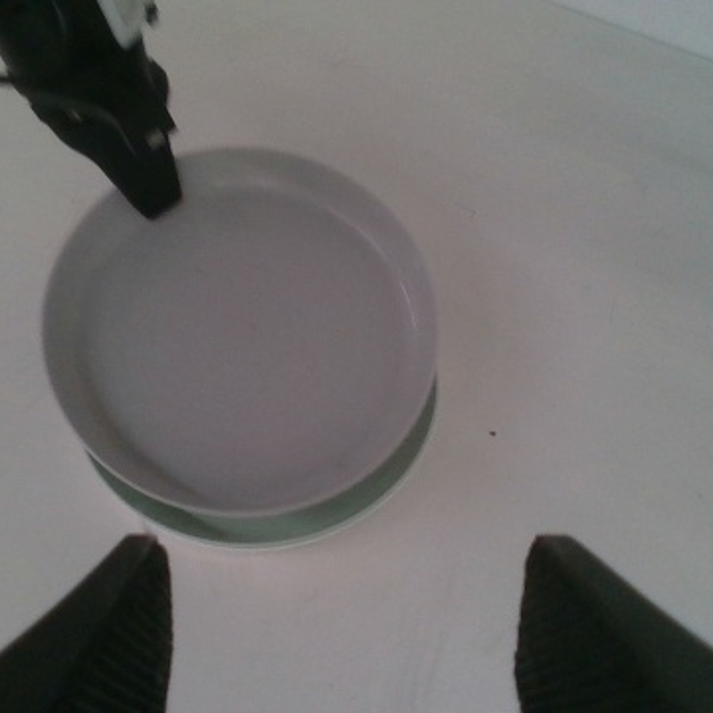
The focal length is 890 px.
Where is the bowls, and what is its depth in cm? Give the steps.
Location: (242, 357)
Endpoints: (80, 439), (418, 253)
Size in the image = sqrt((418 - 80)^2 + (439 - 253)^2) = 386 px
Physical size: about 19.5 cm
Distance = focal length * physical size / size in the image = 890 * 19.5 / 386 = 45.0 cm
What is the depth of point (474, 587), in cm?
40.8
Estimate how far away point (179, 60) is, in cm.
62.0
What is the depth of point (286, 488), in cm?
42.9
